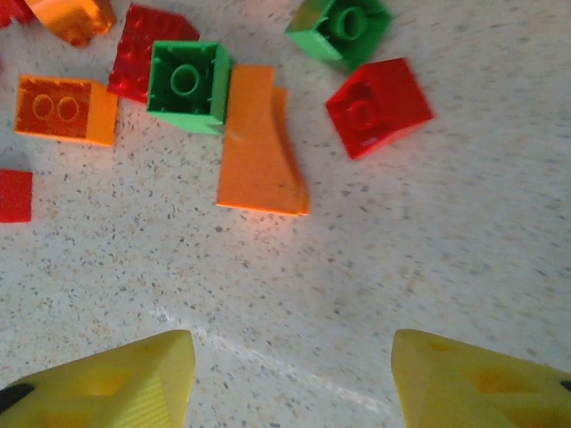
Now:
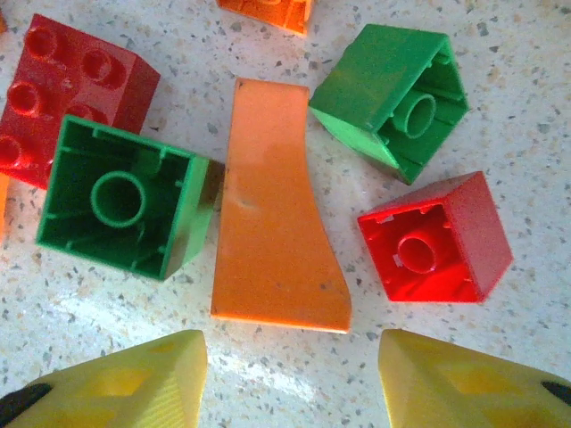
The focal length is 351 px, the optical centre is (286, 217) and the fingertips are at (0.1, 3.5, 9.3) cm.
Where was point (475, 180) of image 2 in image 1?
[396, 62]
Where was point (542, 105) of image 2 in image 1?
[460, 12]
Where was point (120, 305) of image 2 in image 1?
[178, 183]
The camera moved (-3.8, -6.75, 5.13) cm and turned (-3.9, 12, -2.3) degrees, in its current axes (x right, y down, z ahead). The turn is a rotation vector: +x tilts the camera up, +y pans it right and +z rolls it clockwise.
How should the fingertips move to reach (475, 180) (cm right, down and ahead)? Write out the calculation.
Match in image 1: (396, 62)
Lens distortion: small
With the camera's turn undone = (396, 62) rotated by (3.9, -12, 2.3) degrees = (328, 43)
Disparity in x = 328 - 475 = -147 px
Pixels from centre = 328 - 286 = 42 px
Depth = (focal length * move right - pixels from centre * move ahead) / disparity = (351 * (-3.8) - 42 * 5.13) / (-147) = (-1333.8 - 215.46) / (-147) = -1549.26 / (-147) = 10.5 cm
Right of the camera = (x - centre x) * depth / focal length = (475 - 286) * 10.5 / 351 = 5.7 cm
Down from the camera = (y - centre y) * depth / focal length = (180 - 217) * 10.5 / 351 = -1.1 cm
Offset = (right, down, depth) - fingertips = (5.7, -1.1, 10.5) - (0.1, 3.5, 9.3) = (5.6, -4.6, 1.2) cm
Between the fingers? no
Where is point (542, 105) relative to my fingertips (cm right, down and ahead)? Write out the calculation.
Match in image 1: (460, 12)
Lens distortion: small
With the camera's turn undone = (460, 12) rotated by (3.9, -12, 2.3) degrees = (389, 2)
Disparity in x = 389 - 542 = -153 px
Pixels from centre = 389 - 286 = 103 px
Depth = (focal length * move right - pixels from centre * move ahead) / disparity = (351 * (-3.8) - 103 * 5.13) / (-153) = (-1333.8 - 528.39) / (-153) = -1862.19 / (-153) = 12.2 cm
Right of the camera = (x - centre x) * depth / focal length = (542 - 286) * 12.2 / 351 = 8.9 cm
Down from the camera = (y - centre y) * depth / focal length = (105 - 217) * 12.2 / 351 = -3.9 cm
Offset = (right, down, depth) - fingertips = (8.9, -3.9, 12.2) - (0.1, 3.5, 9.3) = (8.8, -7.4, 2.9) cm
Between the fingers? no
